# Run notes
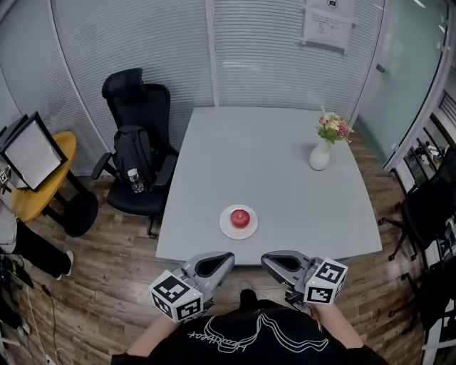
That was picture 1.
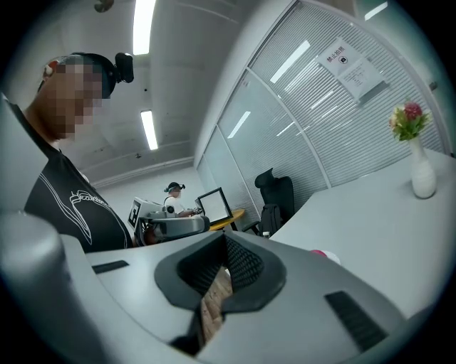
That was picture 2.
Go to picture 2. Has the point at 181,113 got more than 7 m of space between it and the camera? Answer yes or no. no
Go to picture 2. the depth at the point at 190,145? 3.86 m
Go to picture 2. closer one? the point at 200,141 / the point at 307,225 the point at 307,225
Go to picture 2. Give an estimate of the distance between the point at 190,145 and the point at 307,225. 4.14 m
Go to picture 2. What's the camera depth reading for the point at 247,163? 1.65 m
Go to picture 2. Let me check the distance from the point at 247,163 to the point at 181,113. 2.65 m
